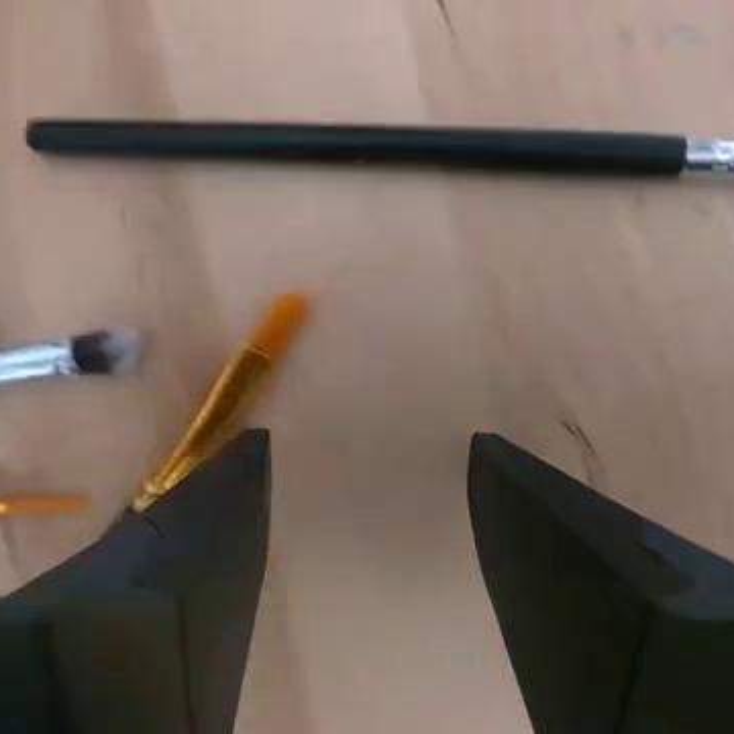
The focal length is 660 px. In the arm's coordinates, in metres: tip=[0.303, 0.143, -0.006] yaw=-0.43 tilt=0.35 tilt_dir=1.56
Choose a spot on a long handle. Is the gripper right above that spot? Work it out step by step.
Long handle: at (545, 151)
Going straight down, the gripper lands at: (380, 476)
Gap right in the image ≈ 0.025 m
Gap up in the image ≈ 0.052 m
Image right, in the arm's axes = (cos(yaw), sin(yaw)) = (cos(-0.43), sin(-0.43)) = (0.909, -0.417)
Image up, in the arm's axes = (-sin(yaw), cos(yaw)) = (0.417, 0.909)
Move = gap right × image right + gap up × image up = 0.025 × (0.909, -0.417) + 0.052 × (0.417, 0.909) = (0.044, 0.037) m
Target = tip + move = (0.303, 0.143) + (0.044, 0.037) = (0.347, 0.180) m
Distance to move = √(0.044² + 0.037²) = 0.057 m
Lined up (within 0.02 m)? 0.057 ≥ 0.02, so no
